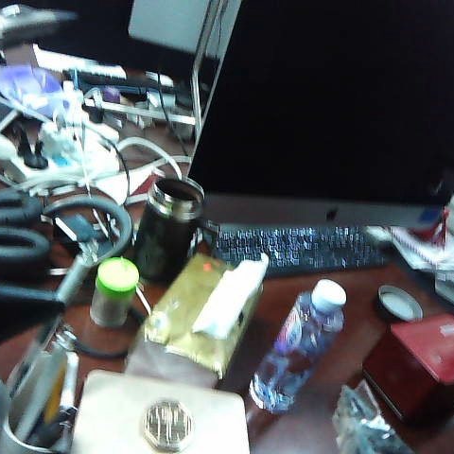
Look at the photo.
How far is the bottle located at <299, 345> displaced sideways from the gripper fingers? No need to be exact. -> 10 centimeters to the right
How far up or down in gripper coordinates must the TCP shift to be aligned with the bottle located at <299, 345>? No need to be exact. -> 28 centimeters down
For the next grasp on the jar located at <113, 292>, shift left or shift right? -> left
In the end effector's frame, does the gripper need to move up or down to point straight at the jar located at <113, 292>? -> down
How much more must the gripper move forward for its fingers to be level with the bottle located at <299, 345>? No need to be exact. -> 28 centimeters
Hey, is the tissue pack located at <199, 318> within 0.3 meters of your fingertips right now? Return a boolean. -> false
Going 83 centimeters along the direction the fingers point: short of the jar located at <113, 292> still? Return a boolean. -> false
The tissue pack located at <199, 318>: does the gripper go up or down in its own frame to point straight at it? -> down
